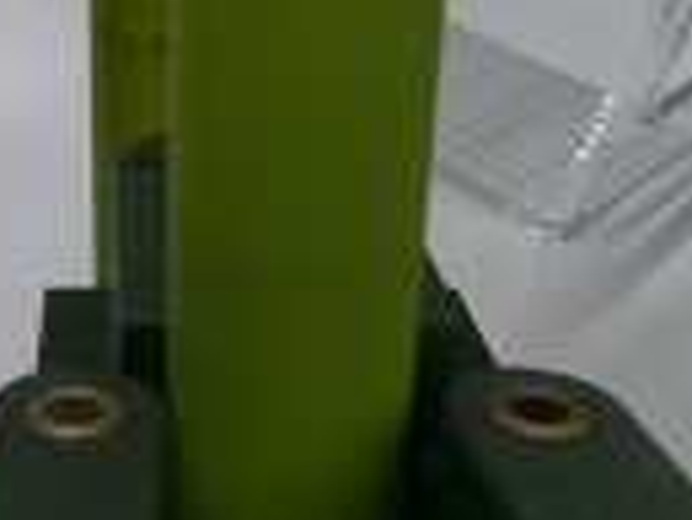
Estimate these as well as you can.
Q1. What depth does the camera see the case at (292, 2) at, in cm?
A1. It's 6.6 cm away.

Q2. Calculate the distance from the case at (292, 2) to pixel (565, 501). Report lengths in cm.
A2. Roughly 3.2 cm.

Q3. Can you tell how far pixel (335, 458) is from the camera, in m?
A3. Depth: 0.078 m.

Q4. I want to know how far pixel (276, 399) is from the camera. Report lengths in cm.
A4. I'd say 7.6 cm.

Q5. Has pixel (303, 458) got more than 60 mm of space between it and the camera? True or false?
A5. true

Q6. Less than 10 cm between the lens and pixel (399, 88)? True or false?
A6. true

